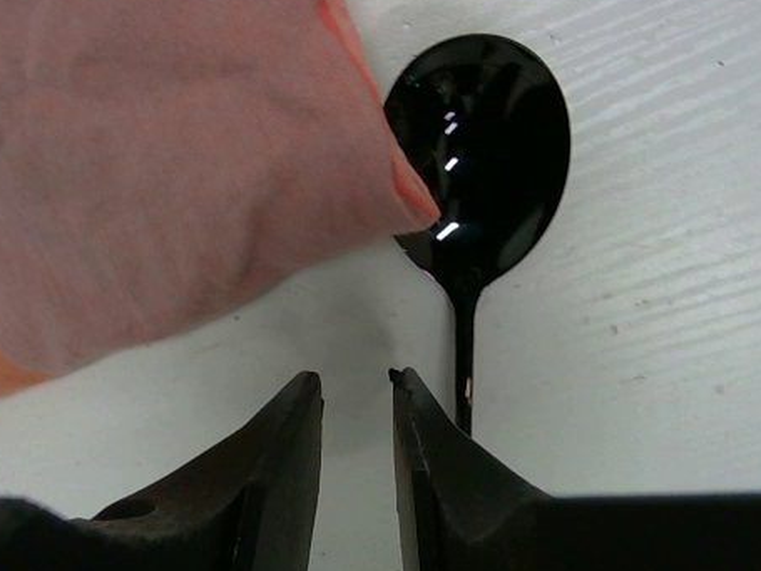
The along-axis distance from the fingertips to the cloth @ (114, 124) works out to 1 inch.
From the hand's current position, the cloth is to the left.
